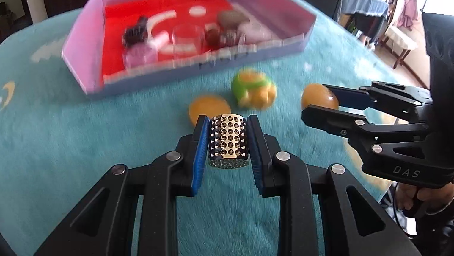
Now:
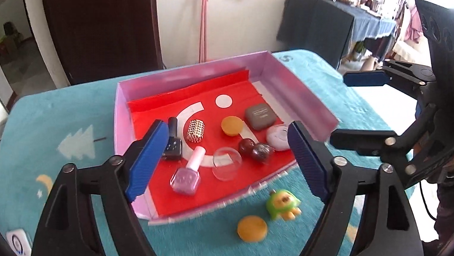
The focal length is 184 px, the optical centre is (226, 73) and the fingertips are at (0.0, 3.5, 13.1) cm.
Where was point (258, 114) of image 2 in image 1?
[229, 14]
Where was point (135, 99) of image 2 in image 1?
[110, 4]
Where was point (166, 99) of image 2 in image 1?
[140, 6]
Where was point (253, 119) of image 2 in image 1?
[223, 18]
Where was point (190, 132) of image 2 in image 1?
[158, 28]
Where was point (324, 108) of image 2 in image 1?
[301, 14]
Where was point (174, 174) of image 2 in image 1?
[129, 50]
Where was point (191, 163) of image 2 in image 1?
[150, 41]
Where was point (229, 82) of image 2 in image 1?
out of view
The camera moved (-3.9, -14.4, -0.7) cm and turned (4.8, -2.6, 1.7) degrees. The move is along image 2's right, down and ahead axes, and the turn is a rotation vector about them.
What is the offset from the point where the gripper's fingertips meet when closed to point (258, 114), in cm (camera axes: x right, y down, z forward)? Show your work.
Match in image 1: (229, 14)
Lens distortion: small
Without the rotation = (229, 14) rotated by (-4.8, 2.6, -1.7) degrees = (236, 30)
Parallax in y = 30 - 114 = -84 px
Pixels from centre = 30 - 73 = -43 px
Depth = (focal length * move down - pixels from centre * move ahead) / parallax = (184 * (-14.4) - (-43) * (-0.7)) / (-84) = (-2649.6 - 30.1) / (-84) = -2679.7 / (-84) = 31.9 cm
Right of the camera ~ 5.7 cm
Down from the camera ~ 7.2 cm
From the fingertips = (right, down, depth) - fingertips = (5.7, 7.2, 31.9) - (0.0, 3.5, 13.1) = (5.7, 3.7, 18.8) cm
Would the fingertips close on that exact spot? no
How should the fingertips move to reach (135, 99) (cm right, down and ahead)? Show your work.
Match in image 1: (110, 4)
Lens distortion: too large to triangulate
Depth ~ 31.0 cm
Right of the camera ~ -17.0 cm
Down from the camera ~ 4.8 cm
From the fingertips = (right, down, depth) - fingertips = (-17.0, 4.8, 31.0) - (0.0, 3.5, 13.1) = (-17.0, 1.3, 17.9) cm
Would the fingertips close on that exact spot? no
